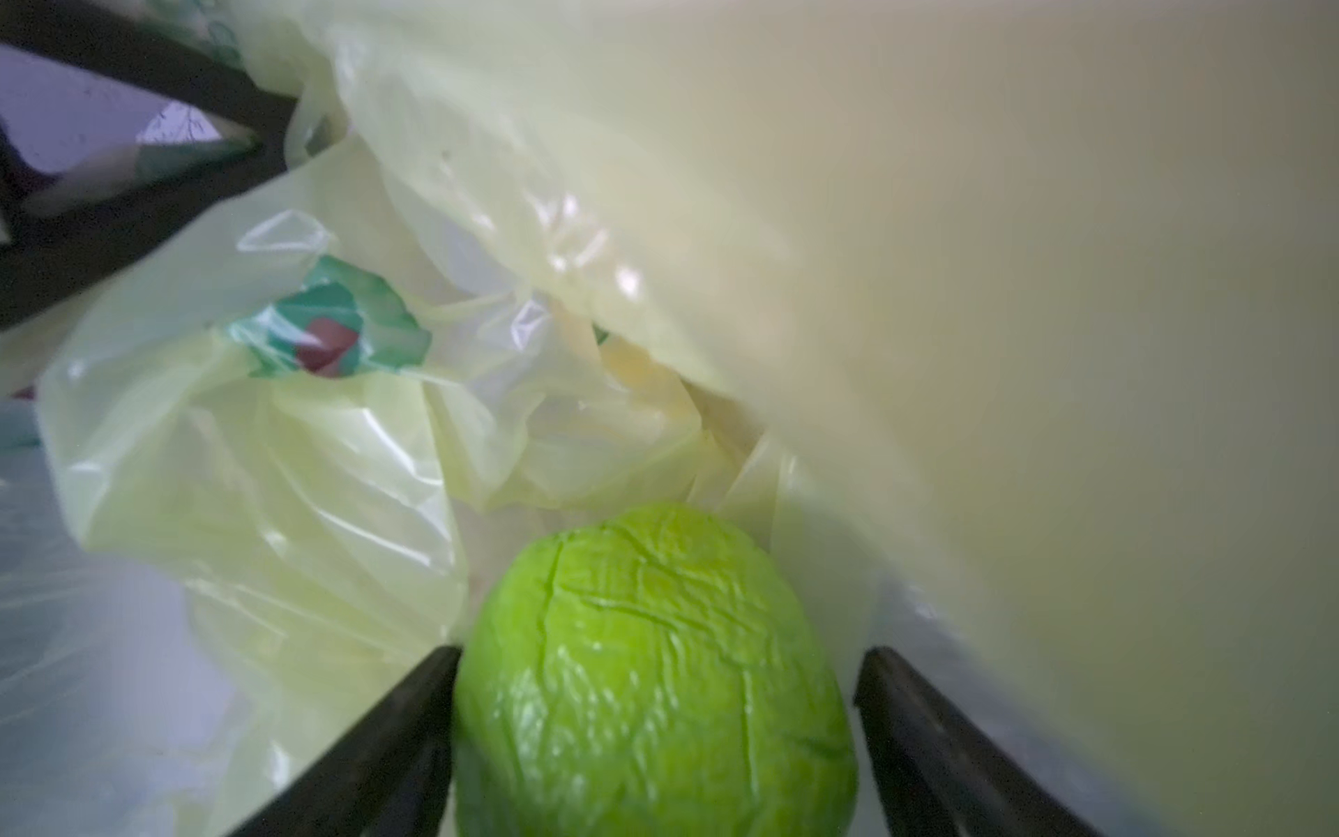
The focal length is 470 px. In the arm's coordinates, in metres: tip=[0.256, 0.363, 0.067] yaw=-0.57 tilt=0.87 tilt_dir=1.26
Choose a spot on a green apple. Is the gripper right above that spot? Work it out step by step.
Green apple: at (651, 711)
Going straight down, the gripper lands at: (666, 677)
Gap right in the image: about 0.006 m (measured parallel to the ground, though from here the point appears left of the landing spot)
Gap up in the image: about -0.001 m
Image right, in the arm's axes = (cos(yaw), sin(yaw)) = (cos(-0.57), sin(-0.57)) = (0.842, -0.540)
Image up, in the arm's axes = (-sin(yaw), cos(yaw)) = (0.540, 0.842)
Move = gap right * image right + gap up * image up = 0.006 * (0.842, -0.540) + (-0.001) * (0.540, 0.842) = (0.005, -0.004) m
Goal = tip + move = (0.256, 0.363) + (0.005, -0.004) = (0.261, 0.359) m
Distance to move = sqrt(0.005^2 + (-0.004)^2) = 0.006 m
Lined up (within 0.02 m)? 0.006 < 0.02, so yes
